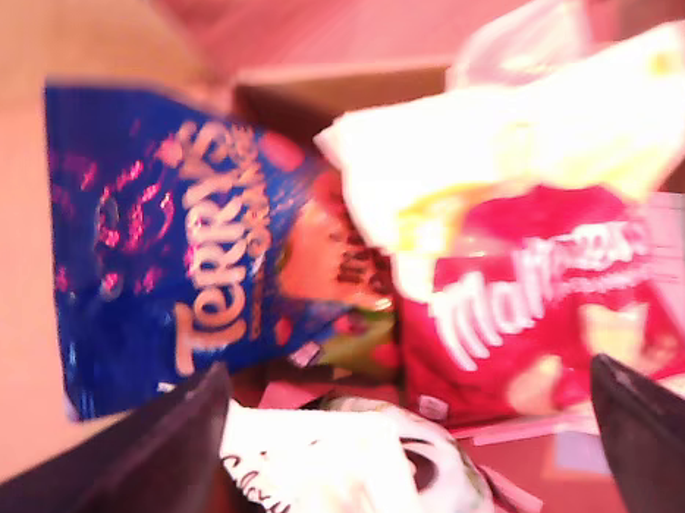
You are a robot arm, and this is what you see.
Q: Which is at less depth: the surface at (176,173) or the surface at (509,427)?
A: surface at (176,173)
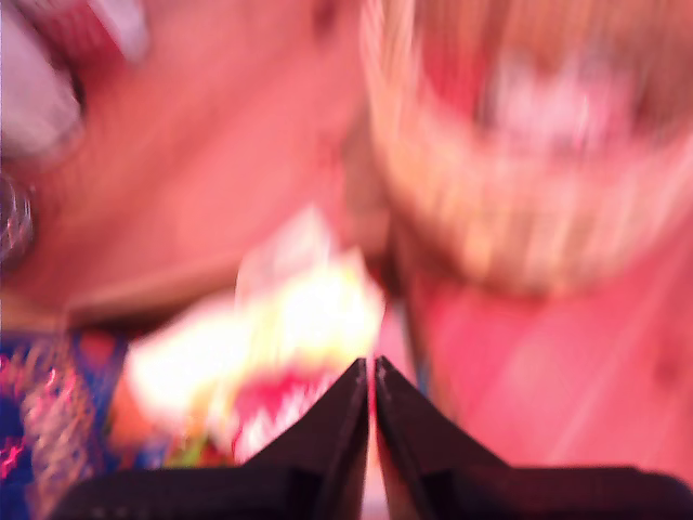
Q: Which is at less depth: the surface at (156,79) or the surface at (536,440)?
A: surface at (536,440)
